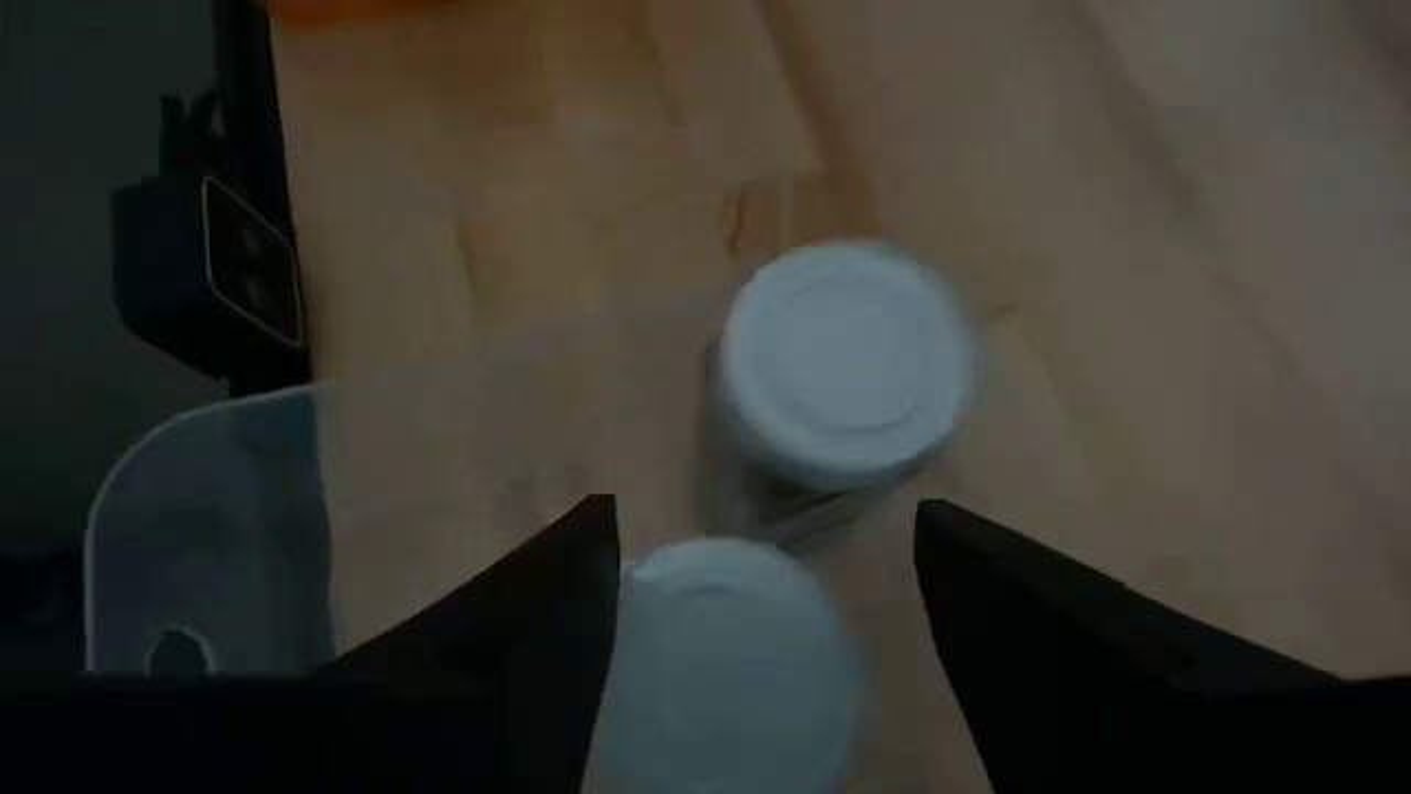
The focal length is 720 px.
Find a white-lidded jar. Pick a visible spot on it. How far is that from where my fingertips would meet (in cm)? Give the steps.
Where the fingertips would meet: pixel (779, 521), depth ≈ 10.9 cm
White-lidded jar: pixel (849, 365), depth ≈ 12.6 cm
Ahead = object depth − fingertip depth = 12.6 − 10.9 = 1.7 cm
Right of the fingertips ≈ 1.4 cm
Down from the fingertips ≈ -2.5 cm
Distance = √(ahead² + right² + down²) = √(1.7² + 1.4² + (-2.5)²) = 3.3 cm
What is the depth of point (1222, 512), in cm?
23.3
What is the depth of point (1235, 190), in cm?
27.5
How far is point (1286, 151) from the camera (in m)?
0.282
